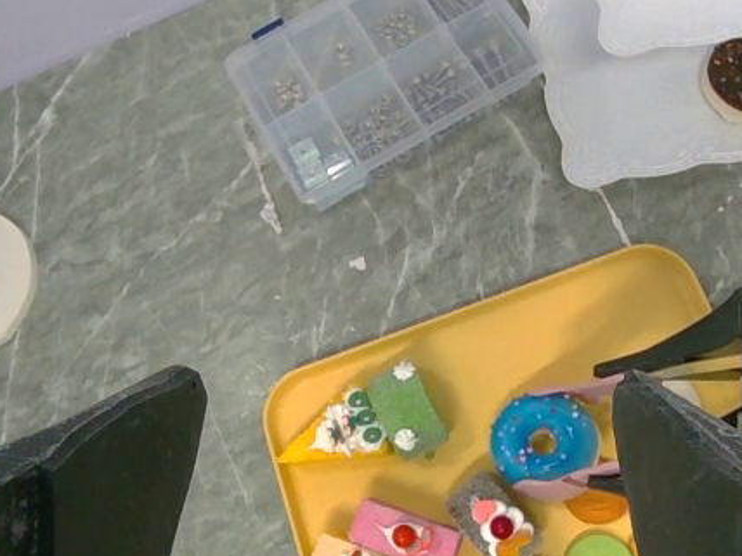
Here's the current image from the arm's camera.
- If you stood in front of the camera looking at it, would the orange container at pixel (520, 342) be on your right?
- No.
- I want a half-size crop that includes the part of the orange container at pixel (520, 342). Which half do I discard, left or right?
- Left.
